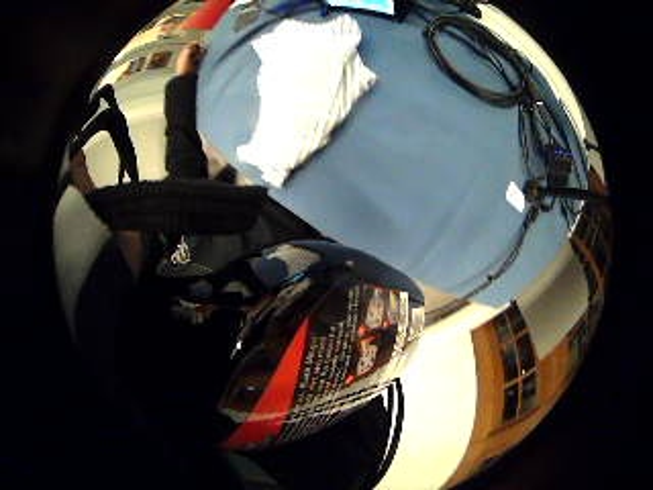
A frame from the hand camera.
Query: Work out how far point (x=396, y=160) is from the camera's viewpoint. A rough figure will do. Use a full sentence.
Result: Point (x=396, y=160) is at a depth of 18 centimeters.
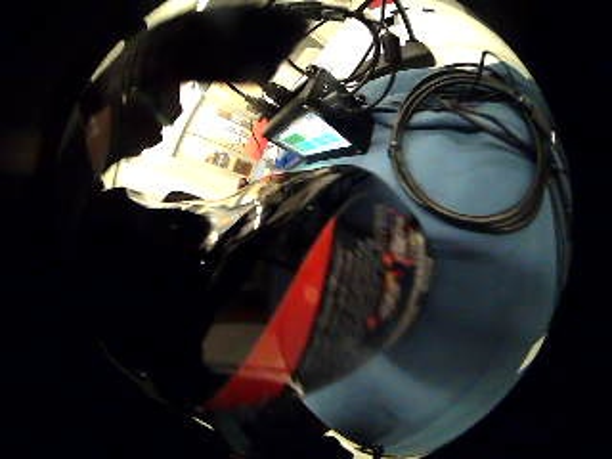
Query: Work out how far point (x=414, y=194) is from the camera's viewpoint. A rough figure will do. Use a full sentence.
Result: Point (x=414, y=194) is at a depth of 10 centimeters.
